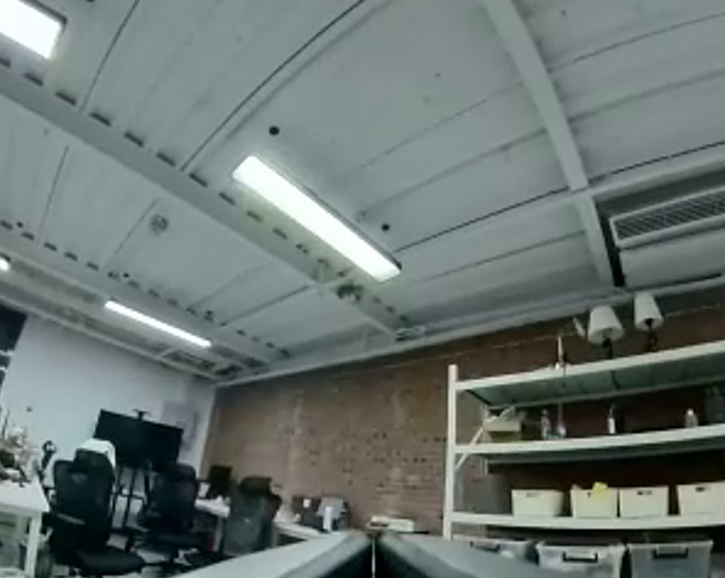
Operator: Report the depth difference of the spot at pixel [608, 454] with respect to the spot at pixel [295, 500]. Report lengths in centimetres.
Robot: about -163 centimetres
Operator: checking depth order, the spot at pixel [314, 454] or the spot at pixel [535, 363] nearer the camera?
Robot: the spot at pixel [535, 363]
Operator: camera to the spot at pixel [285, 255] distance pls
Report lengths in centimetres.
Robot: about 283 centimetres
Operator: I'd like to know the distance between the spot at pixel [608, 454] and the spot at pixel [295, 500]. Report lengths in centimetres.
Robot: about 306 centimetres
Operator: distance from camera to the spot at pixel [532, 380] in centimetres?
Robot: about 206 centimetres
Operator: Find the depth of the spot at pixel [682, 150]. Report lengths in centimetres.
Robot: about 175 centimetres
